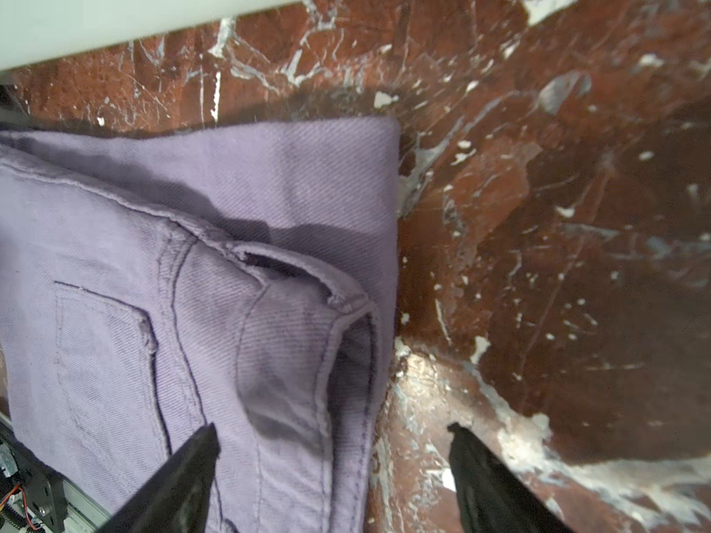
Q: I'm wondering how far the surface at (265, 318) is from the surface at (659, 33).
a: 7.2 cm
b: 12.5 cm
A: b
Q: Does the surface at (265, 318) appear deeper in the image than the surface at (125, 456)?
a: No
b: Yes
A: a
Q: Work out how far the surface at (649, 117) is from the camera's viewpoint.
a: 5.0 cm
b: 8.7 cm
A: b
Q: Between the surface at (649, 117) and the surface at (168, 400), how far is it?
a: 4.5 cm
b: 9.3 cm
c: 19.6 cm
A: c
